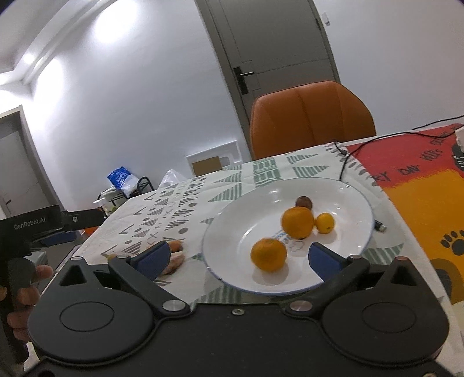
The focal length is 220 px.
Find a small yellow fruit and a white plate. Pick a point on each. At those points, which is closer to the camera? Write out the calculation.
Small yellow fruit: pixel (325, 222), depth ~ 23.6 cm
White plate: pixel (232, 232), depth ~ 29.1 cm
Comparison: 23.6 < 29.1
Closer to the camera: small yellow fruit
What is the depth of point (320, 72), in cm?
141.1
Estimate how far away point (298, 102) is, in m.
0.75
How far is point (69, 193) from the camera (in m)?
2.17
